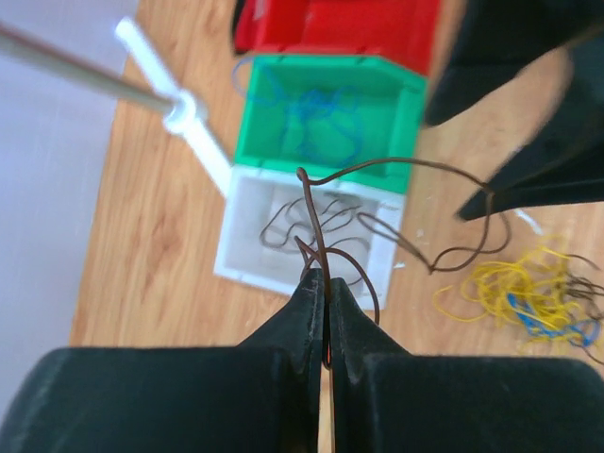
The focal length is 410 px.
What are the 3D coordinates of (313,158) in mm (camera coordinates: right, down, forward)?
(15, -81, 489)

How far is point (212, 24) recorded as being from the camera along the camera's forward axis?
570 mm

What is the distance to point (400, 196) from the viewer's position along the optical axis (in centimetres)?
40.9

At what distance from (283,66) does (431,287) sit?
0.925ft

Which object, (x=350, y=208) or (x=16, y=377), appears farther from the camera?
(x=16, y=377)

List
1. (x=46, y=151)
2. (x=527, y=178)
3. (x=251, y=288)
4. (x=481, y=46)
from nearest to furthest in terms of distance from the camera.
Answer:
1. (x=527, y=178)
2. (x=481, y=46)
3. (x=251, y=288)
4. (x=46, y=151)

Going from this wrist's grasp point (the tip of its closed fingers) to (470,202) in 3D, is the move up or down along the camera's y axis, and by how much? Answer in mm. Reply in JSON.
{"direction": "up", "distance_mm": 32}

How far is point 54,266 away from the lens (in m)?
0.61

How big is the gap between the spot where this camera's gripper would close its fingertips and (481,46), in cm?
14.3

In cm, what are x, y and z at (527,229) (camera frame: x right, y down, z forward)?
(22.3, 0.3, 38.7)

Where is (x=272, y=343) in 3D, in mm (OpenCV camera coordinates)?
(-6, 23, 82)

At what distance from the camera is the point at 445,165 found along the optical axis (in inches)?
16.71

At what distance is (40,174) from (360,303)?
46.4cm

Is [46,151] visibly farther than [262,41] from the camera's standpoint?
Yes

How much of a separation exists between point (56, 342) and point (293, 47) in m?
0.56

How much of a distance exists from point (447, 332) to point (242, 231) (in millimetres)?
248

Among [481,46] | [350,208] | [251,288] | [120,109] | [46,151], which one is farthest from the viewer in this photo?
[120,109]

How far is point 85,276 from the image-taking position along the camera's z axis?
648 mm

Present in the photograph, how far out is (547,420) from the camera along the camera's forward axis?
0.098ft

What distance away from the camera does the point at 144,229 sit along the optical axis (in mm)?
601

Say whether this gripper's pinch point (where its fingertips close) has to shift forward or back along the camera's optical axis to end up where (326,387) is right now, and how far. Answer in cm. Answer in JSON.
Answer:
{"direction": "back", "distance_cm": 7.0}

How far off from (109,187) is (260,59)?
336mm

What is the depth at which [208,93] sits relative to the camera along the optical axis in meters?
0.57

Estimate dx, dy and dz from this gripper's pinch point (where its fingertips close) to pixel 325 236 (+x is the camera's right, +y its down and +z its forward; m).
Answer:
(0.018, -0.008, 0.329)

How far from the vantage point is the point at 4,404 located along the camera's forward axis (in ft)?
1.94

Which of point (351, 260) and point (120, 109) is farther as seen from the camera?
point (120, 109)

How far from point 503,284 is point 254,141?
0.30 meters
